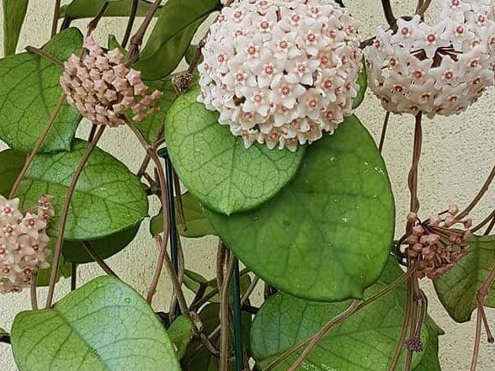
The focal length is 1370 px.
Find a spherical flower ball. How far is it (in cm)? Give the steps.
Location: (281, 66)
Edges: (229, 126), (337, 3)
Size in pixels = sqrt((337 - 229)^2 + (126 - 3)^2) = 164 px
Physical size ≈ 7.1 cm
Depth = focal length * physical size / size in pixels = 1370 * 7.1 / 164 = 59.3 cm
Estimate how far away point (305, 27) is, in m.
0.59
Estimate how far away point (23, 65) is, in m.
0.74
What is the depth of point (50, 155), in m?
0.71
